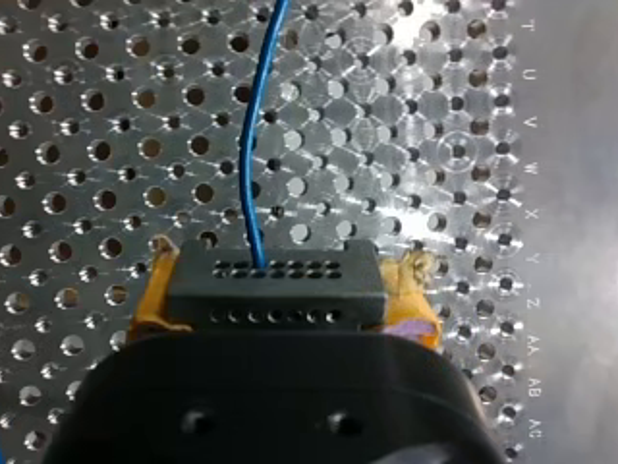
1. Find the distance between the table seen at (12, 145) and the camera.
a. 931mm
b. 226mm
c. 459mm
b
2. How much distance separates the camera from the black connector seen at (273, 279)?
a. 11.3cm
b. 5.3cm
a
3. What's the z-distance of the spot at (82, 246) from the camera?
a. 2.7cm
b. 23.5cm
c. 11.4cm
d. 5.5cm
b
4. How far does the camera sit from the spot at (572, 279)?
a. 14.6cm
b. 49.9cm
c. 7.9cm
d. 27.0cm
d
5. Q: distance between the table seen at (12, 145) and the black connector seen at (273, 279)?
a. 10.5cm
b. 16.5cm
b
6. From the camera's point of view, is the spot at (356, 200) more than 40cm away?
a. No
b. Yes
a
